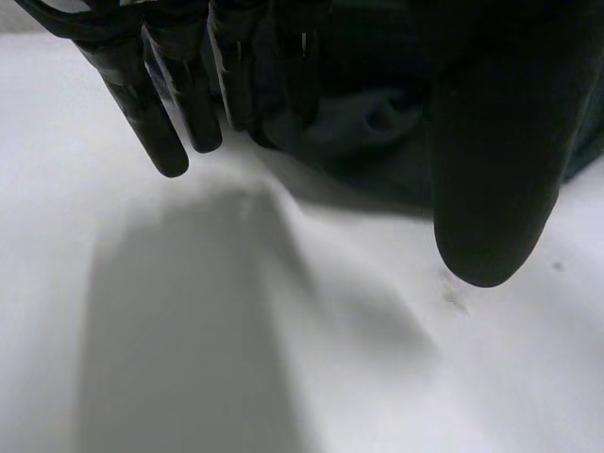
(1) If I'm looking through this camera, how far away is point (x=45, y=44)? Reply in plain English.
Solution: Around 49.6 cm.
